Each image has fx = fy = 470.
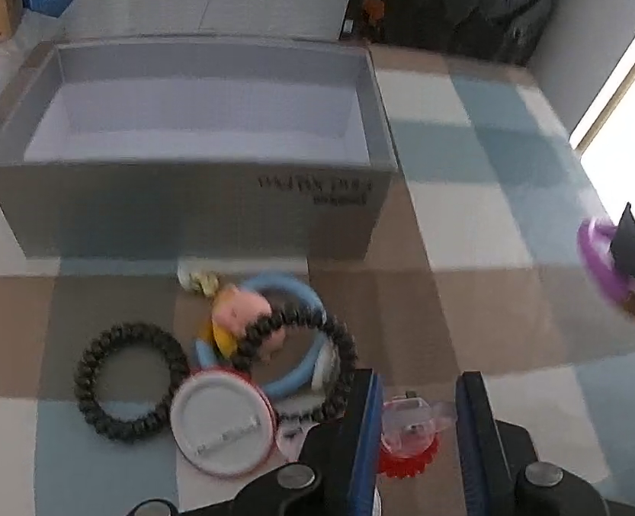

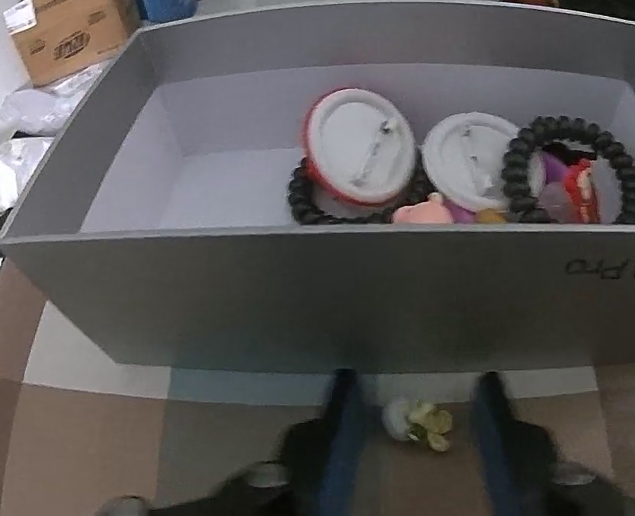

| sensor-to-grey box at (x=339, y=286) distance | 92 mm |
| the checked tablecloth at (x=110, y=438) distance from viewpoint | 128 mm |
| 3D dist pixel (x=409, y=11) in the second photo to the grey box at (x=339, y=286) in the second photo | 98 mm |
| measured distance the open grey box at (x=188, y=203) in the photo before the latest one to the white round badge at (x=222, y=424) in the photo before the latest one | 90 mm |
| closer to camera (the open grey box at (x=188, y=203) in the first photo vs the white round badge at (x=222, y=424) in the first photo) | the white round badge |
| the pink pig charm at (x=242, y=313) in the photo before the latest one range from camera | 182 mm |
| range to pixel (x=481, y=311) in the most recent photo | 95 mm |
